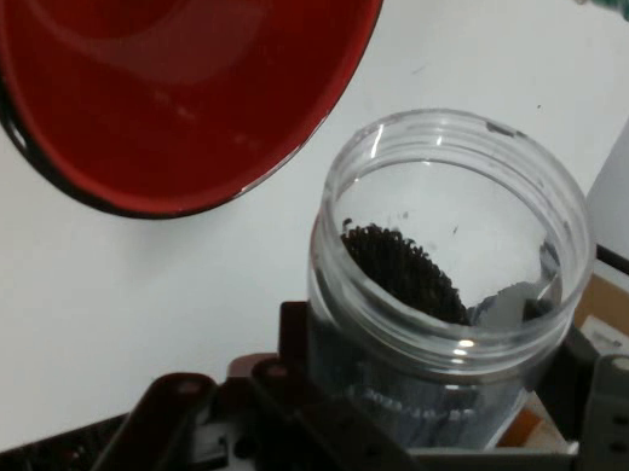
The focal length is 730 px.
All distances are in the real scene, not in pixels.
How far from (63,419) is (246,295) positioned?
11.7 centimetres

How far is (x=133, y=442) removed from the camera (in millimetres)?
118

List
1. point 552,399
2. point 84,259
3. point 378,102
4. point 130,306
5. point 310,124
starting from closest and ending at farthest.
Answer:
point 552,399 < point 310,124 < point 84,259 < point 130,306 < point 378,102

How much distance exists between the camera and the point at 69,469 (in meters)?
0.699

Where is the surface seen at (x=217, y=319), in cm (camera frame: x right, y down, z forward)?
(-5.4, 4.7, 40.5)

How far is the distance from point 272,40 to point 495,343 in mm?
172

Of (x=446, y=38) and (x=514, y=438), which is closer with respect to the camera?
(x=446, y=38)

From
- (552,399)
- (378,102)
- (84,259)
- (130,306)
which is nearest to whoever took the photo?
(552,399)

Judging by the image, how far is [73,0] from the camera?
0.247 m

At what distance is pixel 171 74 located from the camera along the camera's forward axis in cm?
27.8

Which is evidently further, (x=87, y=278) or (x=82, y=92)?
(x=87, y=278)

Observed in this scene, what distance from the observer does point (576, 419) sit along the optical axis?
0.161 m

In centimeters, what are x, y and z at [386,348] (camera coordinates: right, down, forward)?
(1.5, 2.4, 15.7)

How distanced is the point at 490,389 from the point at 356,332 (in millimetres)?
32

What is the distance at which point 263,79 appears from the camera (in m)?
0.283

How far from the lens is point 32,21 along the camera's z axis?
0.764 feet

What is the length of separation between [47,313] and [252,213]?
0.382 feet

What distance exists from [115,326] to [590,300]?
1156mm

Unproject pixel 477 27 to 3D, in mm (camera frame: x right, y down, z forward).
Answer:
(101, -130, 461)

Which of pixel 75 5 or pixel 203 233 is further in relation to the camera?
pixel 203 233

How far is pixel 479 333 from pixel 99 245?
20.7 centimetres

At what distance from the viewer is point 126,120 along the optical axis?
0.834ft

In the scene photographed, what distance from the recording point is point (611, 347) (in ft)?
4.387
